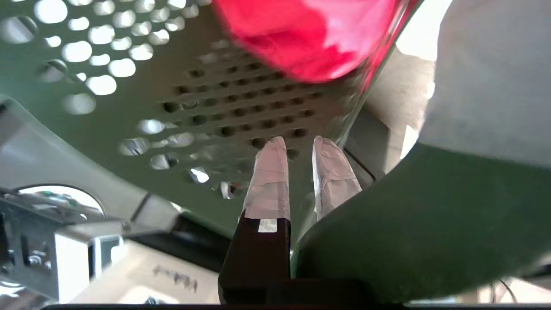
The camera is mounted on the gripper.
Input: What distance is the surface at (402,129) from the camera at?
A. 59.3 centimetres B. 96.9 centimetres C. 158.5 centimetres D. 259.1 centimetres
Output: A
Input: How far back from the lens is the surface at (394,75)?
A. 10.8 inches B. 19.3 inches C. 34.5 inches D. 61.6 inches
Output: B
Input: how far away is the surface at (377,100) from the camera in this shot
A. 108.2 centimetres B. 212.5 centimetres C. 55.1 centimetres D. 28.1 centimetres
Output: C
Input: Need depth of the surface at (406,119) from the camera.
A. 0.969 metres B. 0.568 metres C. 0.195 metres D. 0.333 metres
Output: B
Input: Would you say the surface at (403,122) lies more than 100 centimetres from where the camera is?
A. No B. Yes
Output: A
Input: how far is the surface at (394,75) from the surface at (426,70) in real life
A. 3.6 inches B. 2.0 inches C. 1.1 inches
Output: B
